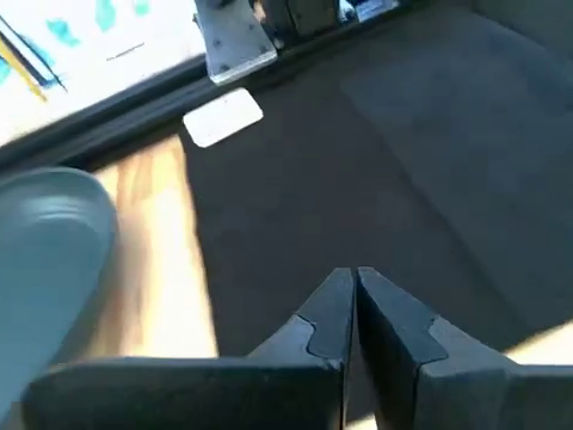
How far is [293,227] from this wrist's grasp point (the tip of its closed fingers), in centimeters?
10.6

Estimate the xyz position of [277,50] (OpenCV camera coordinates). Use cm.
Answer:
(-0.7, -14.1, 33.3)

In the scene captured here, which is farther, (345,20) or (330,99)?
(345,20)

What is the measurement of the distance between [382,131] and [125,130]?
22.8 cm

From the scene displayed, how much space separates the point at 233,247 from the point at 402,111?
0.138 meters

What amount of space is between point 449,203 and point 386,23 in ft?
0.710

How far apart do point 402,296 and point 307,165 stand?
0.553 ft

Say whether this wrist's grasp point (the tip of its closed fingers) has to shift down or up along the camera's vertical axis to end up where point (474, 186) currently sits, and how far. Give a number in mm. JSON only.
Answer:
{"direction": "up", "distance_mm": 34}

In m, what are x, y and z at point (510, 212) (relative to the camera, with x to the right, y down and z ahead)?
(0.103, -0.001, 0.169)

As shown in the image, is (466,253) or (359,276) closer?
(359,276)

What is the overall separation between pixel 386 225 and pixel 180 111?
230 millimetres

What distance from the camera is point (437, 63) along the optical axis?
267 millimetres

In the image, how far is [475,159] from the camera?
199 mm

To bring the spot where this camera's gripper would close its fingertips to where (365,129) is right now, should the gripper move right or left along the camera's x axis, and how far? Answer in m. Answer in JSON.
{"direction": "right", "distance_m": 0.032}

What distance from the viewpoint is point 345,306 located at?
0.253ft

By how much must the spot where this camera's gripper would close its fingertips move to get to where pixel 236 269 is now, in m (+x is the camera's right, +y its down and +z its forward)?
(-0.045, 0.008, 0.098)

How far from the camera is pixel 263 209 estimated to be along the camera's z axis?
23.0cm

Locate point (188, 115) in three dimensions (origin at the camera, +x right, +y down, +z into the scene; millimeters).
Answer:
(-84, -86, 341)

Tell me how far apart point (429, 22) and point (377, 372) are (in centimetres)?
31.2

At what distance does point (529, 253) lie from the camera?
15.4 cm

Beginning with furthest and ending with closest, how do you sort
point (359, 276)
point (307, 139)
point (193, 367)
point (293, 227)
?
1. point (307, 139)
2. point (293, 227)
3. point (359, 276)
4. point (193, 367)

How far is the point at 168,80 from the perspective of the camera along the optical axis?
0.378 metres

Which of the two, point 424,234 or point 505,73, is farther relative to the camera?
point 505,73

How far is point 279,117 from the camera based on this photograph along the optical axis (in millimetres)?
288

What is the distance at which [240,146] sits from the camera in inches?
11.13

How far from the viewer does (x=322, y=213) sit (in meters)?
0.211

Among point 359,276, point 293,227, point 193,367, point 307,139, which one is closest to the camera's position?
point 193,367
